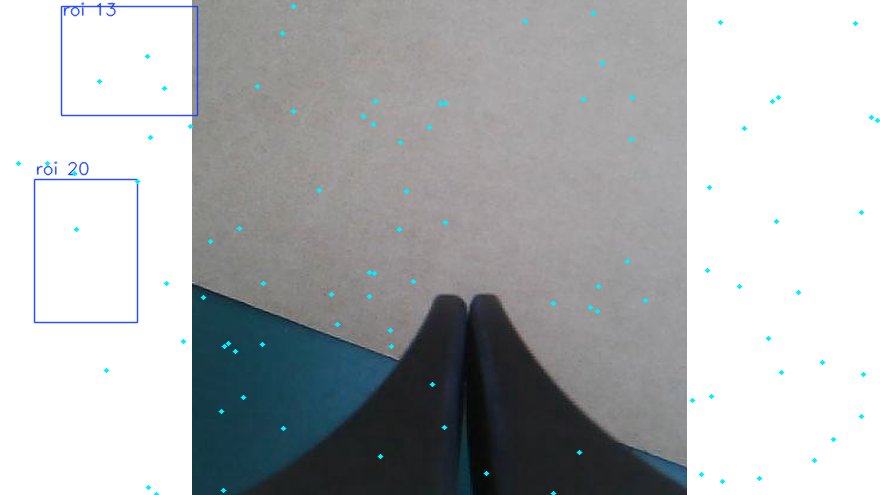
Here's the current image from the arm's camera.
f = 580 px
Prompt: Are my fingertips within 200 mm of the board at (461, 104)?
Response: Yes.

